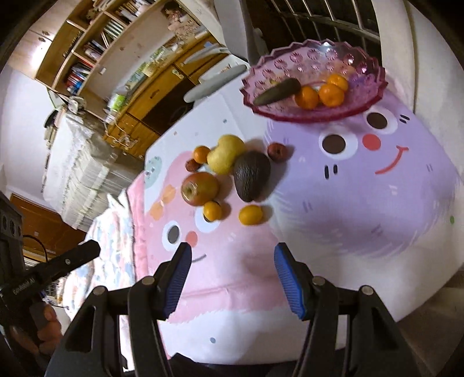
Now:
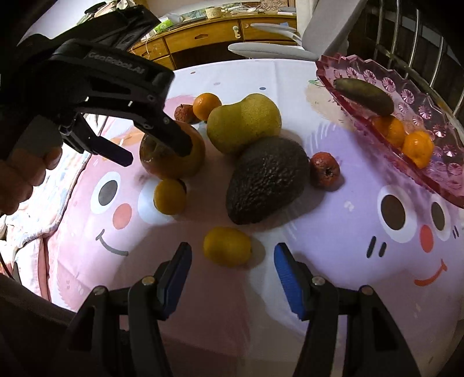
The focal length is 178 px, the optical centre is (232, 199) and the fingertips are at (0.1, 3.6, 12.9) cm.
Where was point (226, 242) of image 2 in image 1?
[249, 214]
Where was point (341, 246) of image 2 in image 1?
[307, 181]
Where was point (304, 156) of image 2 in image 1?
[261, 152]
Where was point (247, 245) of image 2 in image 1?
[257, 208]
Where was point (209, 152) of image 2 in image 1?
[219, 178]
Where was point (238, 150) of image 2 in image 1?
[231, 169]
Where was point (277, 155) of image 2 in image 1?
[245, 163]
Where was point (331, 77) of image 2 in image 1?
[251, 99]
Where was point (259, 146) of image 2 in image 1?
[237, 164]
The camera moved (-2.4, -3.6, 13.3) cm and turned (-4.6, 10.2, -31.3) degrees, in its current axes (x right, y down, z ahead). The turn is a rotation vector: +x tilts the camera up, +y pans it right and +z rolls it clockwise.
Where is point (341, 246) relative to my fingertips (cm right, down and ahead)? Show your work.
In image 1: (307, 181)
Lens distortion: too large to triangulate
Depth by eye ≈ 13.1 cm
Right of the camera ≈ 9.6 cm
Down from the camera ≈ 4.1 cm
Offset = (right, down, depth) - fingertips = (9.6, 4.1, 13.1) - (0.1, 3.6, 12.9) = (9.5, 0.5, 0.2) cm
Between the fingers? no
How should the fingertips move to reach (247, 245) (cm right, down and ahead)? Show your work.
In image 1: (257, 208)
Lens distortion: small
Without the rotation = (257, 208) rotated by (4.6, -10.2, 31.3) degrees = (222, 197)
Disparity in y = 197 - 245 = -48 px
Pixels from centre = 197 - 199 = -2 px
Depth = (focal length · move down - pixels from centre · move ahead) / disparity = (178 · (-3.6) - (-2) · 13.3) / (-48) = (-640.8 - (-26.6)) / (-48) = -614.2 / (-48) = 12.8 cm
Right of the camera = (x - centre x) · depth / focal length = (247 - 232) · 12.8 / 178 = 1.1 cm
Down from the camera = (y - centre y) · depth / focal length = (245 - 199) · 12.8 / 178 = 3.3 cm
Offset = (right, down, depth) - fingertips = (1.1, 3.3, 12.8) - (0.1, 3.6, 12.9) = (1.0, -0.3, -0.1) cm
Between the fingers? yes
